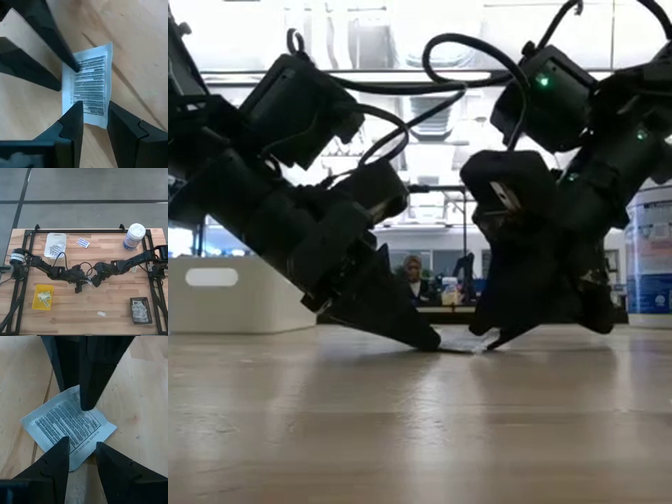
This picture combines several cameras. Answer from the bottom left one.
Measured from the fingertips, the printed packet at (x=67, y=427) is 1.9 cm away.
